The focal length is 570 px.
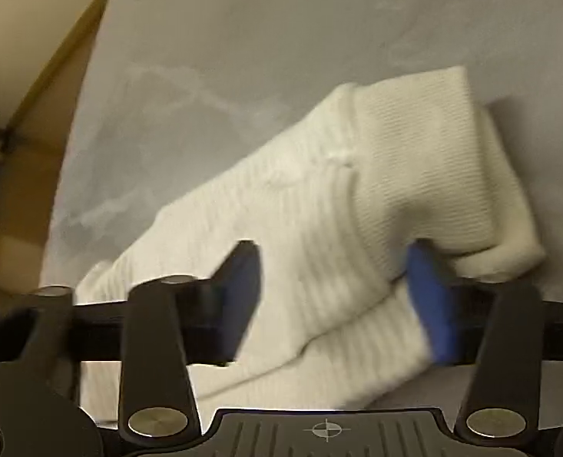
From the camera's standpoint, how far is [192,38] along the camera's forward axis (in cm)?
30.7

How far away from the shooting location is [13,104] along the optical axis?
388.3 centimetres

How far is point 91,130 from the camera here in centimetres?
45.4

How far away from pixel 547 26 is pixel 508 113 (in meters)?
0.023

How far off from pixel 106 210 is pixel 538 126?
29.9cm

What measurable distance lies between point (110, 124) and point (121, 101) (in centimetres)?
2.0

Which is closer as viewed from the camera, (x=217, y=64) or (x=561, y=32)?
(x=561, y=32)

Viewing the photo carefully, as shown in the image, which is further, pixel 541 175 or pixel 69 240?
pixel 69 240

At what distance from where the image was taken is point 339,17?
0.625 feet

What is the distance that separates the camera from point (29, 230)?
2.985 m

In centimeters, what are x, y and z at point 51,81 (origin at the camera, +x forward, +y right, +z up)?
(334.0, -147.1, 87.3)

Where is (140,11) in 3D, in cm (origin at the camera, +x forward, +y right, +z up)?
(42.7, -11.6, 17.0)

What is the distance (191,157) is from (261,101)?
0.190ft

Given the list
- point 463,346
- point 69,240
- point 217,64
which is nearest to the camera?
point 463,346

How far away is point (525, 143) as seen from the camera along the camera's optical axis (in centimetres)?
11.8

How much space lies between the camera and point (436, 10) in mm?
151

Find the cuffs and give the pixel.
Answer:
[437,165]

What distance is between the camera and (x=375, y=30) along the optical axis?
6.76 inches
